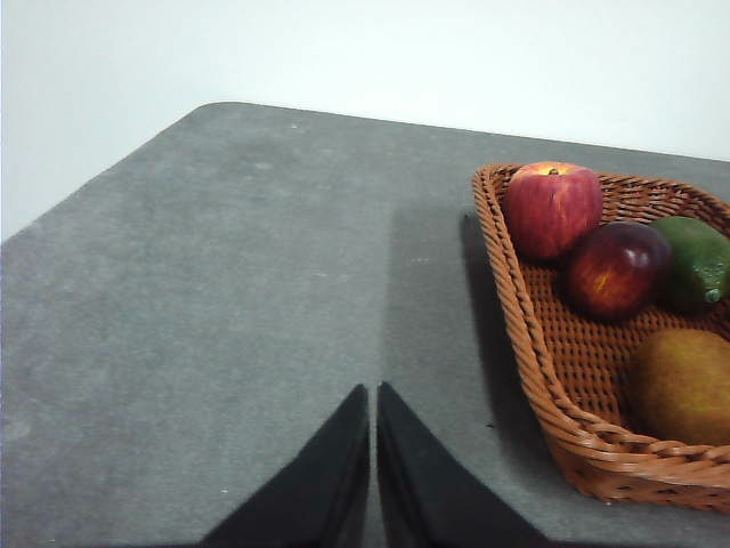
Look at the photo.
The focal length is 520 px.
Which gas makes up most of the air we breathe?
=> Nitrogen
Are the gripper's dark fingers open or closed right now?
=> Closed, or very nearly so
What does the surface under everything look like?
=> A flat, mottled grey tabletop
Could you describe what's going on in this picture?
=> A woven brown basket sits at the right, partly cut off by the edge of the photo, with several pieces of fruit or fruit-like objects in red, dark red, green and yellowish brown. The rest of the grey surface is mostly empty, with a pale background behind it. Two dark gripper fingers reach in from the bottom.
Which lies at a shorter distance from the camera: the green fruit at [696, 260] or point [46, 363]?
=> point [46, 363]
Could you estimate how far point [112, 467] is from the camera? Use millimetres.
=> roughly 227 millimetres
